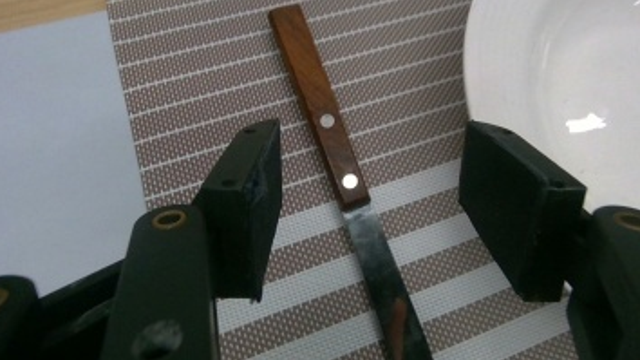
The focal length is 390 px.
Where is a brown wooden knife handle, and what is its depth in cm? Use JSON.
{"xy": [293, 37], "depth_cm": 17.9}
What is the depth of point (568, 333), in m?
0.15
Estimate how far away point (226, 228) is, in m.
0.07
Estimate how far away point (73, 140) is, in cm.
16.9
